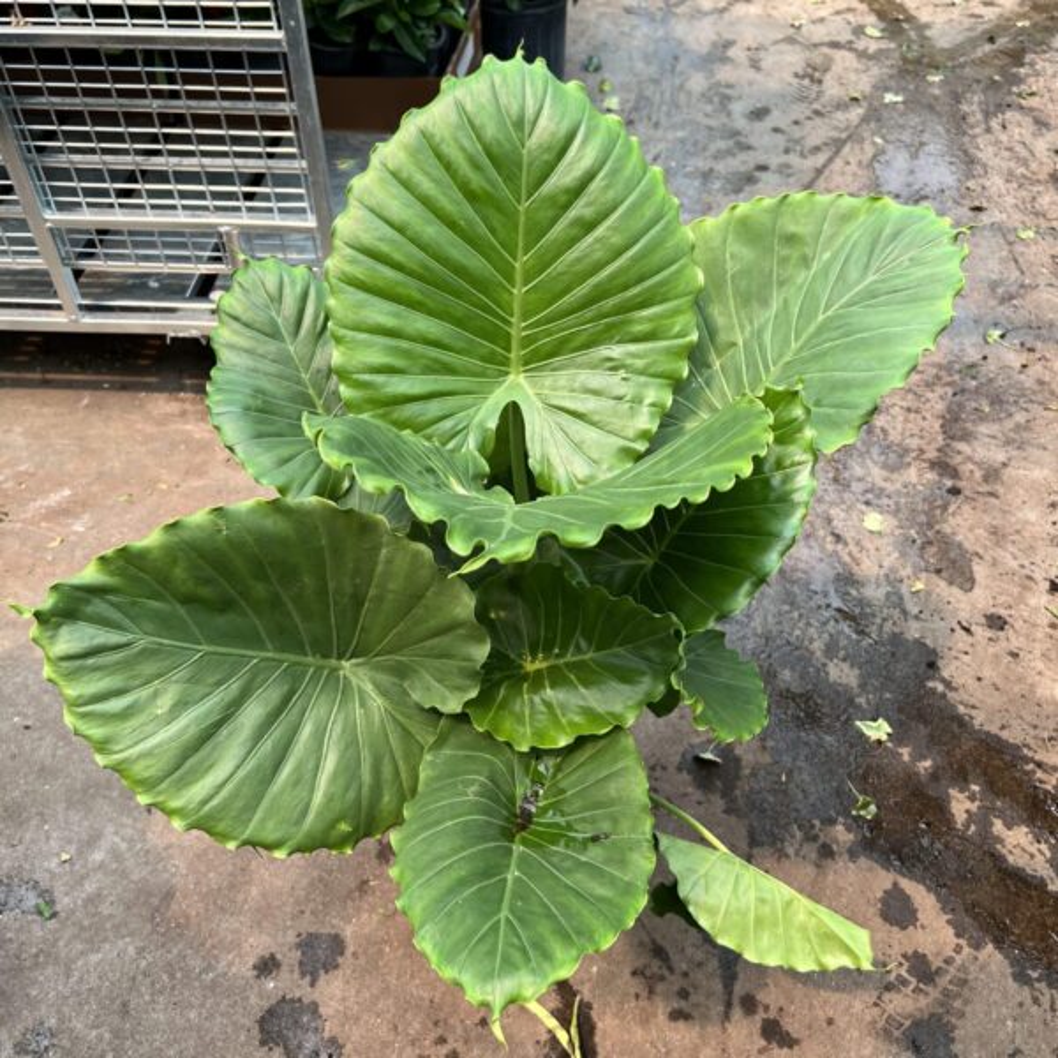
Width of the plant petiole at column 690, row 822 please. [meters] 0.01
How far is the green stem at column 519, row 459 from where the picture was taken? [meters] 1.33
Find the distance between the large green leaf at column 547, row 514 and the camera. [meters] 1.07
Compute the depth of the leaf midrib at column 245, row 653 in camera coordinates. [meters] 1.17
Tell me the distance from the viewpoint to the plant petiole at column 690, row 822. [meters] 1.32
